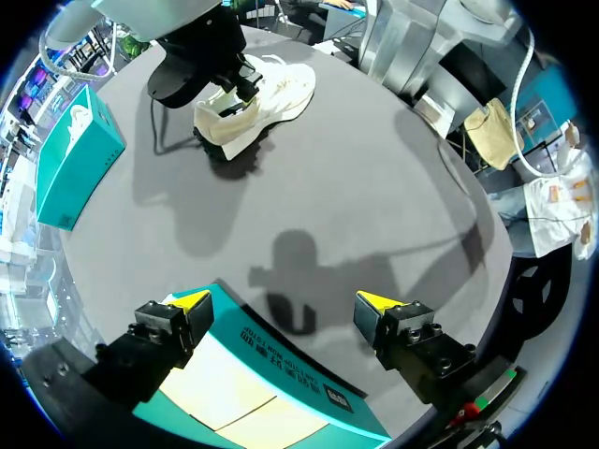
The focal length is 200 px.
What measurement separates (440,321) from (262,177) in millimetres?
465

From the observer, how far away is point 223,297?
26.5 centimetres

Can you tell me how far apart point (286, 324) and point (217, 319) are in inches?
5.16

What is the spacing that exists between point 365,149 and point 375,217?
0.140 meters

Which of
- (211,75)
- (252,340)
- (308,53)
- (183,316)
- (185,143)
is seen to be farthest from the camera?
(308,53)

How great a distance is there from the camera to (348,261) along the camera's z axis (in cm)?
31.3

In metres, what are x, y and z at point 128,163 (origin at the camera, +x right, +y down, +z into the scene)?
(-0.386, -0.143, 0.328)

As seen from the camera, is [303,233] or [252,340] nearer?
[252,340]

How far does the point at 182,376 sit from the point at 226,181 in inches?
13.45

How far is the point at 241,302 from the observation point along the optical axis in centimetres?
29.1

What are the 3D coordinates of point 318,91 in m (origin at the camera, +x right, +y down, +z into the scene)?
(0.059, -0.310, 0.385)

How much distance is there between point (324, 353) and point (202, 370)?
0.197m

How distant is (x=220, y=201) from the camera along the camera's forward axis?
32.2 centimetres

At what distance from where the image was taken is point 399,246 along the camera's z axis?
32.2 cm

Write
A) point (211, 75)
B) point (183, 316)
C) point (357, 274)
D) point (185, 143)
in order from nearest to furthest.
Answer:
point (183, 316) < point (211, 75) < point (357, 274) < point (185, 143)

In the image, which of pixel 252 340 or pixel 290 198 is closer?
pixel 252 340

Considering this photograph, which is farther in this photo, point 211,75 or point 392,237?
point 392,237

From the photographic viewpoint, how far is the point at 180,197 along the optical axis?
1.047ft

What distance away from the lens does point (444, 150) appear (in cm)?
37.5

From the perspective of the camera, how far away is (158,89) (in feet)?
0.438

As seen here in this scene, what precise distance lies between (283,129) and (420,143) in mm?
323

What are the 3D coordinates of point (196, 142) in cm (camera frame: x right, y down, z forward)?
(-19.8, -16.5, 34.3)

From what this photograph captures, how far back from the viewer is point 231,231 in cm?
31.3
